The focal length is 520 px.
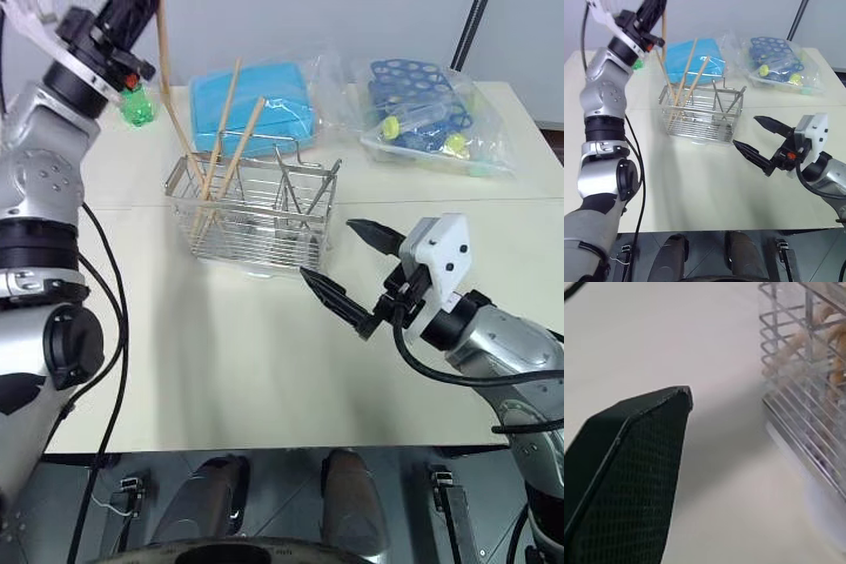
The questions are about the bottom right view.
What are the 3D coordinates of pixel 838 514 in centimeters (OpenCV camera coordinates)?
(7.8, 5.4, 29.9)

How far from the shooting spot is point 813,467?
0.312 metres

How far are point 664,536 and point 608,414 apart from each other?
0.074 ft

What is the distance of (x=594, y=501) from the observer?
0.216 feet

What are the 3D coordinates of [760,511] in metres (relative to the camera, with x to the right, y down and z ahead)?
(0.034, 0.052, 0.314)

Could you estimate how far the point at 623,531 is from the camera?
0.240 feet

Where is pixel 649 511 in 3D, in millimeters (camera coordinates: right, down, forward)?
(-8, 13, 82)

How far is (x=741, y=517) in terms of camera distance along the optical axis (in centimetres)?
31.2

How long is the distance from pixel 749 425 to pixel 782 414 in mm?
45

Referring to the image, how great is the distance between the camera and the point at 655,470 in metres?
0.085

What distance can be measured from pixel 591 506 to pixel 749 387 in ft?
1.195

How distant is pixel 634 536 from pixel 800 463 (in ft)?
0.868

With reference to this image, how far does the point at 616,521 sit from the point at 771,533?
240 mm

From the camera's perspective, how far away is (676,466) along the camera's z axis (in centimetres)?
9.5

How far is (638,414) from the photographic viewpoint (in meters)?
0.081

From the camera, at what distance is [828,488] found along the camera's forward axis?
0.998 feet

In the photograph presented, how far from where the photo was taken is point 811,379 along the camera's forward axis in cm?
28.9
